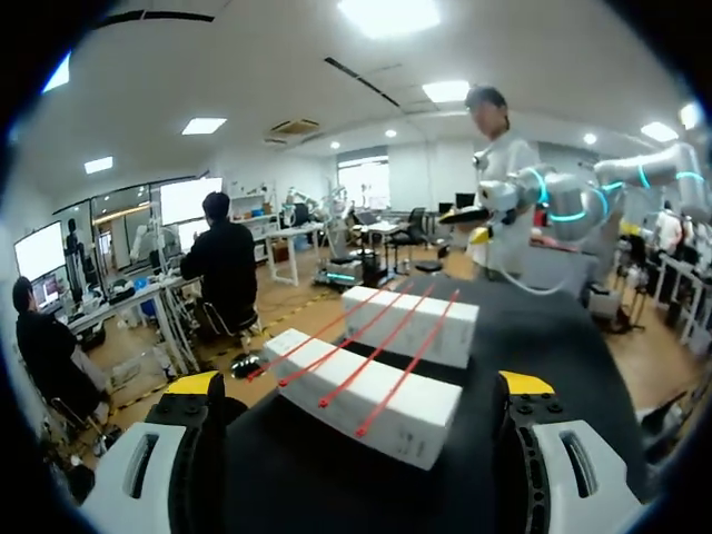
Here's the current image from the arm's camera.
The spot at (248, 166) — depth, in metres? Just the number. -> 4.01
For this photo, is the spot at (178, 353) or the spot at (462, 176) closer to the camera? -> spot at (178, 353)
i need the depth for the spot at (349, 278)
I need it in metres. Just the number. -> 2.84
